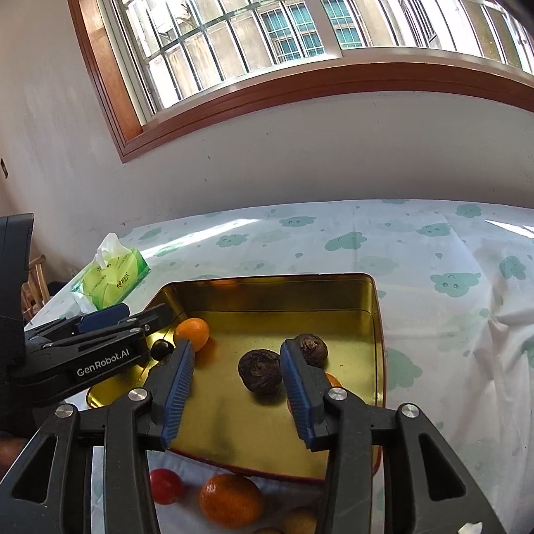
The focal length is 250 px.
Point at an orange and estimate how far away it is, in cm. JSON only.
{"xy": [193, 328], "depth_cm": 25.3}
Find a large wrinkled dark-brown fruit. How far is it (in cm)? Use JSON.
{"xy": [259, 371], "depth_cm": 19.4}
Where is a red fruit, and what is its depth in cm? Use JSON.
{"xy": [167, 489], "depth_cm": 12.9}
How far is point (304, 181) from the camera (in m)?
0.579
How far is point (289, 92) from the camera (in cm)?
44.5
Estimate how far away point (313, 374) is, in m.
0.088
